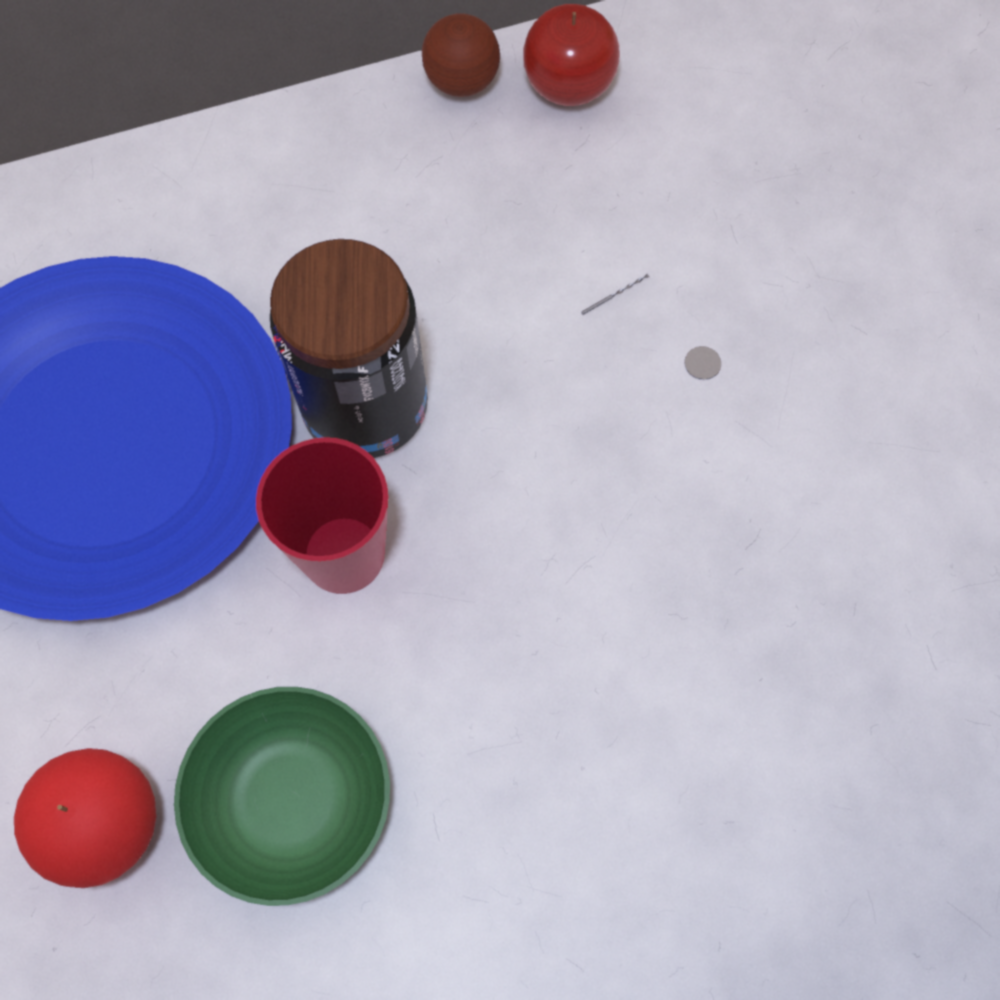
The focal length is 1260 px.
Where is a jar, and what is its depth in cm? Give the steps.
Position in the image: (350, 344)
Edge pixels: (285, 370), (417, 326)
Apparent span = √((417 − 285)² + (370 − 326)²) = 139 px
Actual span ≈ 8.0 cm
Distance from the camera = focal length × actual span / apparent span = 1260 × 8.0 / 139 = 72.5 cm
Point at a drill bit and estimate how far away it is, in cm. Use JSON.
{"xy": [612, 295], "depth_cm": 86.7}
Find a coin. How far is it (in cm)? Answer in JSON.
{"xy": [702, 363], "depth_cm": 84.9}
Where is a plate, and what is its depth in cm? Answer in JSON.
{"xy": [128, 433], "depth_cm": 83.0}
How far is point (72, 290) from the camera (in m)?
0.854
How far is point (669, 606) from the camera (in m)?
0.791
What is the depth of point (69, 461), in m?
0.823
